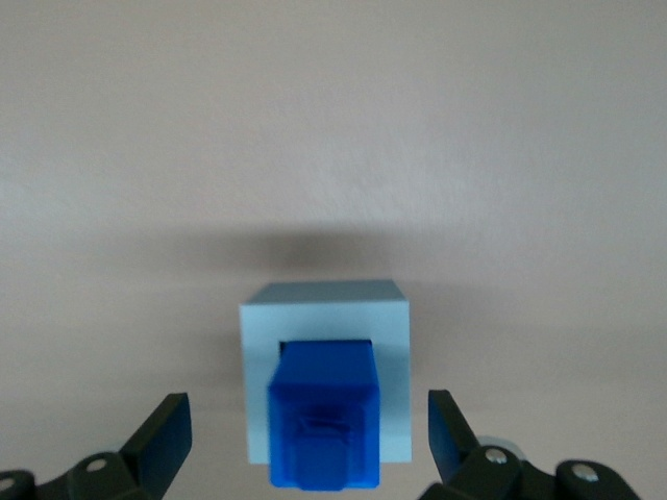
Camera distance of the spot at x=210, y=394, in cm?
Estimated at 30.6 centimetres.

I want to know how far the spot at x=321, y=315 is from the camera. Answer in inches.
I'd say 8.7 inches.

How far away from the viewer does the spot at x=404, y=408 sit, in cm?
Roughly 22.2 centimetres.

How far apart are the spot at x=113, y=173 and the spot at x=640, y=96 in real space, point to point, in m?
It's about 0.386 metres.

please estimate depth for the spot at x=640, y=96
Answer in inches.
Its depth is about 11.2 inches.

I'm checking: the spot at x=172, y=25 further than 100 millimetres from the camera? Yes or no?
yes

